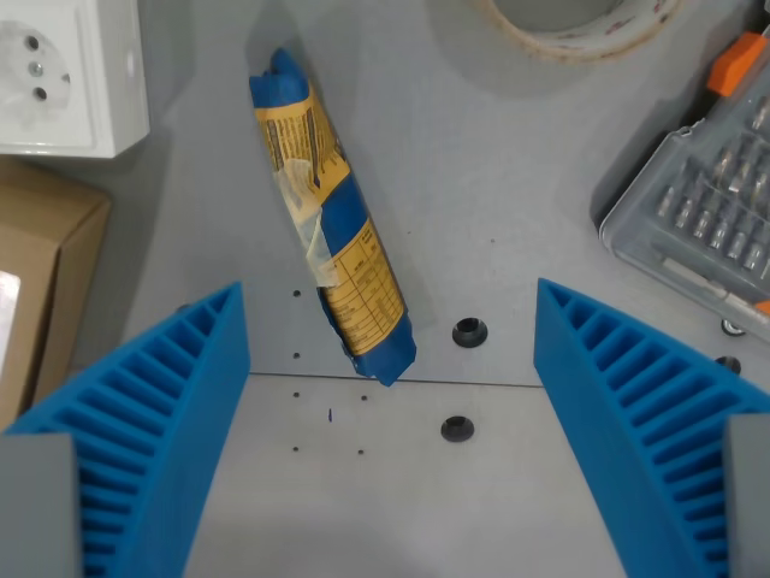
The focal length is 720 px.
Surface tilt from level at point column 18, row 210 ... 86°
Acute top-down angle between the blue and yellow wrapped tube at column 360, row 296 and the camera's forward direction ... 20°
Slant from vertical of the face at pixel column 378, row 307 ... 40°
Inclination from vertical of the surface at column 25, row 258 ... 82°
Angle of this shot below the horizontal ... 64°
